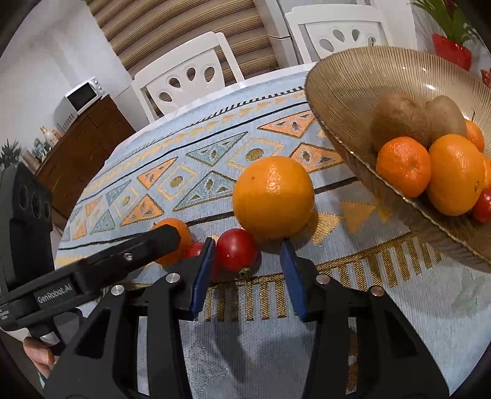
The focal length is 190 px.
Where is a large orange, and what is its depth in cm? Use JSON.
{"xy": [273, 193], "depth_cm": 10.6}
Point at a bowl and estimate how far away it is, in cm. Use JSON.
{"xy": [345, 86], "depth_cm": 15.3}
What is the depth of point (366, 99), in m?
0.161
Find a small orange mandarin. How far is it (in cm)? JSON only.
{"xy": [403, 161], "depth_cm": 8.1}
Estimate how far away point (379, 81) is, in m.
0.153
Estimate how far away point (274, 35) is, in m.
0.815
